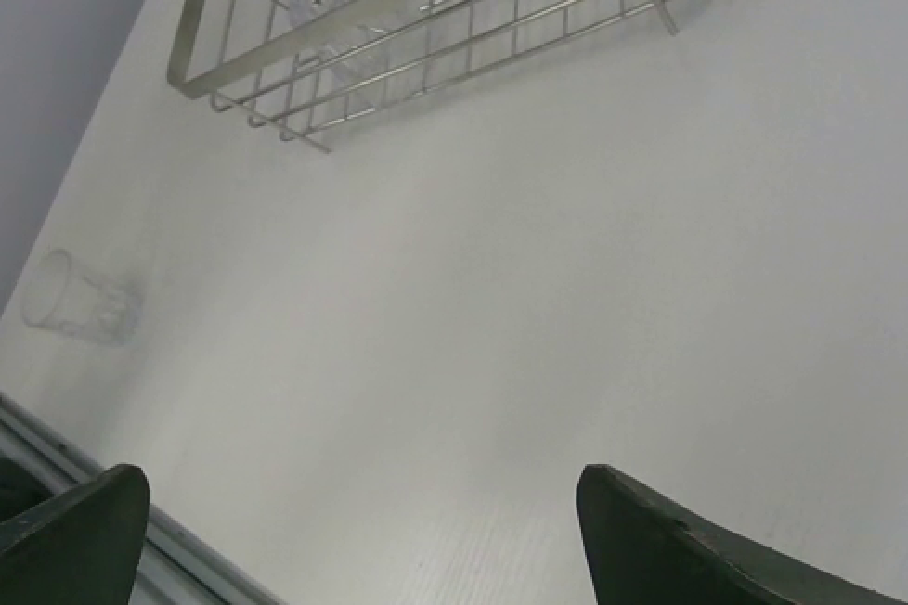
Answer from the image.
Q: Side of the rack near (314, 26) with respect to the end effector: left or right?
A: left
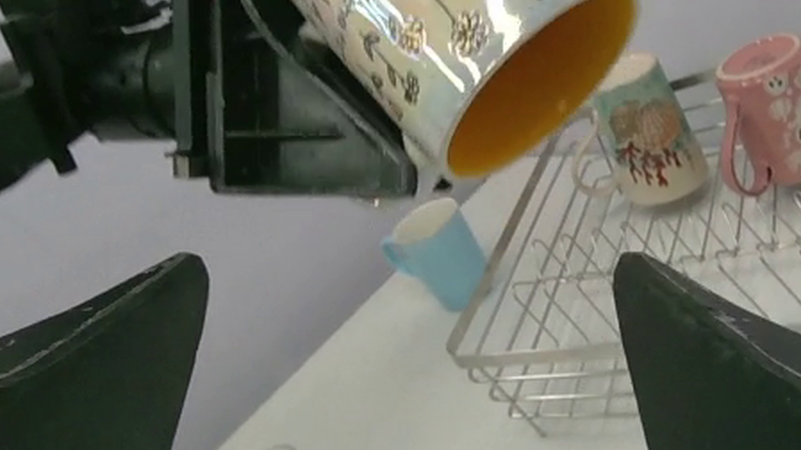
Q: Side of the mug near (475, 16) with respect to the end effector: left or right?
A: right
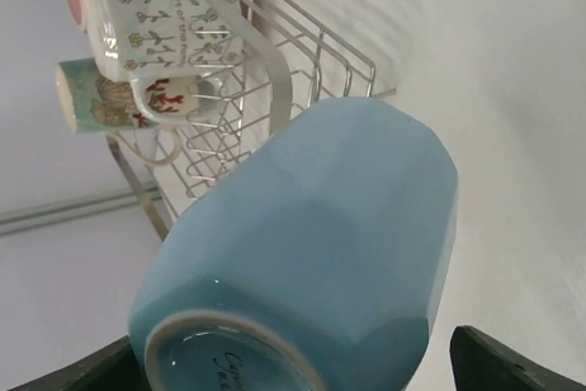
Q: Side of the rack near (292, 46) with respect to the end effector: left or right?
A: left
